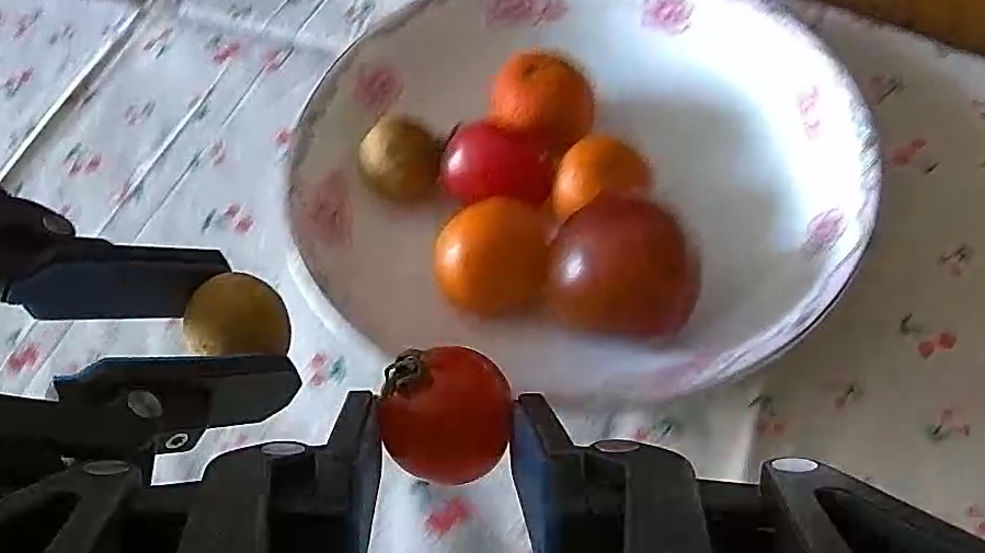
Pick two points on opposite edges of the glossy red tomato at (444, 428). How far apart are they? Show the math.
Actual span ~ 2.6 cm
Endpoints: (440, 485), (450, 346)
Span in pixels = sqrt((450 - 440)**2 + (485 - 346)**2) = 139 px
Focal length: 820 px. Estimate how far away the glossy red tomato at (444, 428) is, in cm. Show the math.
Depth = focal length * actual span / span in pixels = 820 * 2.6 / 139 = 15.3 cm
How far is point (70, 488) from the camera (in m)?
0.081
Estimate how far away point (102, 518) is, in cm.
7.6
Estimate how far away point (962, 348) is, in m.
0.208
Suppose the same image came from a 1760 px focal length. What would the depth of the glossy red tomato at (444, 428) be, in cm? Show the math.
Depth = focal length * actual span / span in pixels = 1760 * 2.6 / 139 = 32.9 cm
